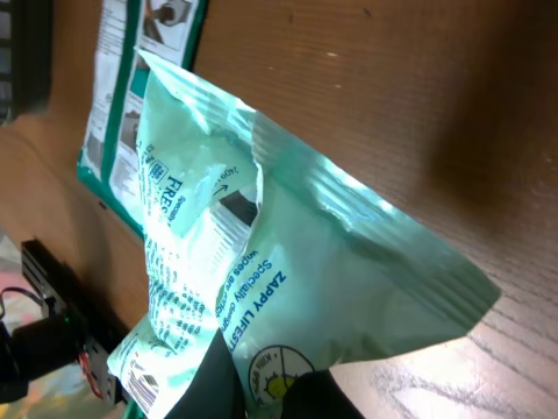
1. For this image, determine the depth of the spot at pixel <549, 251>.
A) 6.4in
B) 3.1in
A) 6.4in
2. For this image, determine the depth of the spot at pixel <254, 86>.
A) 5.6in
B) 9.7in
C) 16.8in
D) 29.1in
B) 9.7in
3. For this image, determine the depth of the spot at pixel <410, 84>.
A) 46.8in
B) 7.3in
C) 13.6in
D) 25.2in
B) 7.3in
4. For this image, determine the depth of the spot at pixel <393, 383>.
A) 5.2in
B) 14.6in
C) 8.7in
C) 8.7in
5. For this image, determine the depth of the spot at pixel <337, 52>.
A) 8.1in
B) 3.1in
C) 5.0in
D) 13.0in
A) 8.1in
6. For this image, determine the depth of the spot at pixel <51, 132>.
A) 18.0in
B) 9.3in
A) 18.0in
